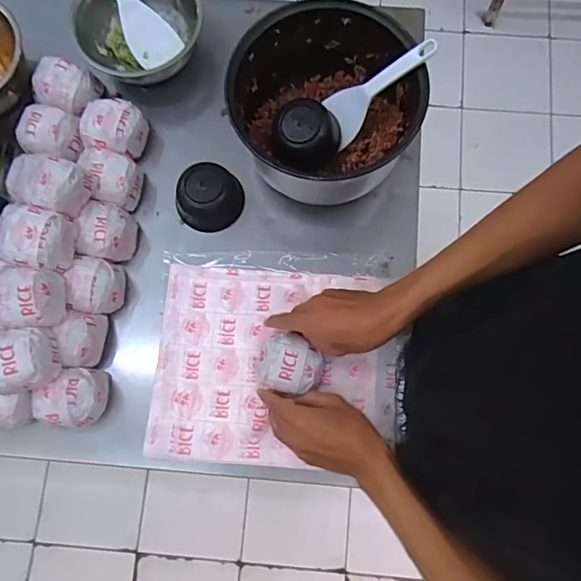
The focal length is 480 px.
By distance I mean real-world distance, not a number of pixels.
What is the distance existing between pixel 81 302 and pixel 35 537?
3.609 feet

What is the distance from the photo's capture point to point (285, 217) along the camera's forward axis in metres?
0.683

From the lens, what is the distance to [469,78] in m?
1.647

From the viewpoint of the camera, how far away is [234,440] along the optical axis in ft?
1.915

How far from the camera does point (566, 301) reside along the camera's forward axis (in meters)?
0.469

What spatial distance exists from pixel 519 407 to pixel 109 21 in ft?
2.428

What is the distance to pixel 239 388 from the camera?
1.968 ft

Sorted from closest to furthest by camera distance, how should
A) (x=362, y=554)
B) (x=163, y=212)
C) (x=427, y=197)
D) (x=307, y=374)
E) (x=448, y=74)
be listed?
(x=307, y=374) → (x=163, y=212) → (x=362, y=554) → (x=448, y=74) → (x=427, y=197)

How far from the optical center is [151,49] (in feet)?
2.298

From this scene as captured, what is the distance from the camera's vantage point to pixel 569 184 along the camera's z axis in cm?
38.5

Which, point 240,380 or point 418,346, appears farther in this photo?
point 240,380

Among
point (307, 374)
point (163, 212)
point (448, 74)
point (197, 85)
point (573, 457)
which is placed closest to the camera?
point (573, 457)

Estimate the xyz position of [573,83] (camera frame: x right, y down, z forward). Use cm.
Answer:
(97.8, -71.2, 168.2)

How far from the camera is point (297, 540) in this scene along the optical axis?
1.325m

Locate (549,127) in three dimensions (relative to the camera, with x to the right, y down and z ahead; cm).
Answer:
(84.6, -52.7, 158.1)

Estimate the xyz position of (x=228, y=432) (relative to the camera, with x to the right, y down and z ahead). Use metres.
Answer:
(-0.078, 0.179, 0.587)

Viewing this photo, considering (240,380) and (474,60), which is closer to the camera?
(240,380)

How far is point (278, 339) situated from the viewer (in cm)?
57.4

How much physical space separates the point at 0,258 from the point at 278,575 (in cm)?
113.6

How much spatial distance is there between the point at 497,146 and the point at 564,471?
4.492ft

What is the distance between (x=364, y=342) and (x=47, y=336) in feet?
1.215

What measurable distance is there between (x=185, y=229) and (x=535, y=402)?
48.2cm

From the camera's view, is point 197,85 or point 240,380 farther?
point 197,85
